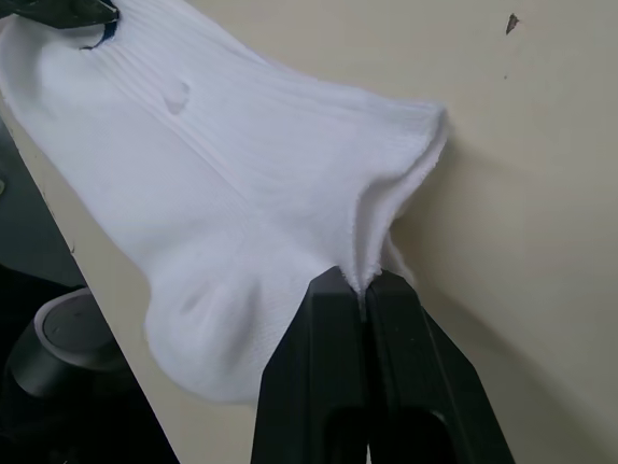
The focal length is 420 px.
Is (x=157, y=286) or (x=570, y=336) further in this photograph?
(x=157, y=286)

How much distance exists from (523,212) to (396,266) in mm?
35

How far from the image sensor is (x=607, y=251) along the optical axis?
0.10m

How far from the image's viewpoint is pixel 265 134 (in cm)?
13.8

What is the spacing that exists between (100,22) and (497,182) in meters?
0.19

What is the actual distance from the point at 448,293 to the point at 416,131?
0.140 feet

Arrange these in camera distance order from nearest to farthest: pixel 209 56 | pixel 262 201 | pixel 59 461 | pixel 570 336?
pixel 570 336 < pixel 262 201 < pixel 209 56 < pixel 59 461

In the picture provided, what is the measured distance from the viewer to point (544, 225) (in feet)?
0.34

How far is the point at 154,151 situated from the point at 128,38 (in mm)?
66

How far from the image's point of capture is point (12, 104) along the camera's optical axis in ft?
0.66

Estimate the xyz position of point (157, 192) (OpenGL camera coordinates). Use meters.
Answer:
(-0.054, 0.014, -0.152)

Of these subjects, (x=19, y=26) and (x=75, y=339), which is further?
(x=75, y=339)

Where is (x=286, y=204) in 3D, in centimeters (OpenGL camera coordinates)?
(-0.6, 0.8, -12.2)

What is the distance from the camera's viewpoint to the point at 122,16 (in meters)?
0.19

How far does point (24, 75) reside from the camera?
20.1cm

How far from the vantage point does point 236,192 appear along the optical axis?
13.6 cm

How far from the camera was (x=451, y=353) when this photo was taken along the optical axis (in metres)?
0.07

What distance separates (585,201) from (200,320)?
102 millimetres

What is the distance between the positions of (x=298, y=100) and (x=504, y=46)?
0.06m

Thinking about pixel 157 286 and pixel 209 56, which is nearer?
pixel 157 286

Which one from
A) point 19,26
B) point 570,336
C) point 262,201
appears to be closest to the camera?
point 570,336

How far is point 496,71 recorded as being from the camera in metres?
0.12

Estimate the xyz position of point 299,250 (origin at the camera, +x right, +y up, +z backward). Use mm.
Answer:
(-2, -5, -109)
